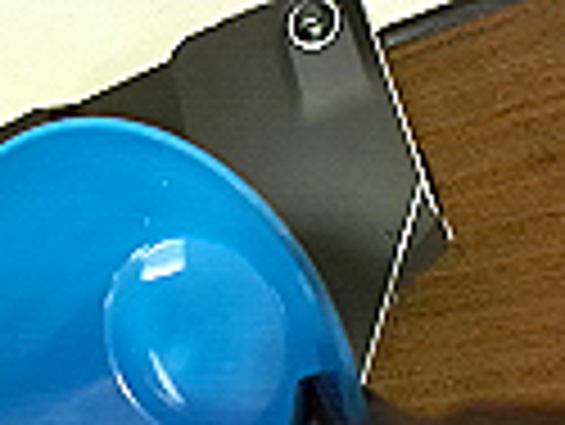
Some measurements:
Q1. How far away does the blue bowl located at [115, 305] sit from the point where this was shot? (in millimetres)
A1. 189

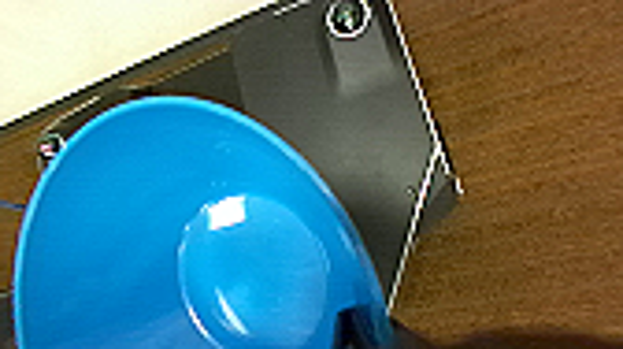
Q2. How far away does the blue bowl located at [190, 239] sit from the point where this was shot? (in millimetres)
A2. 188

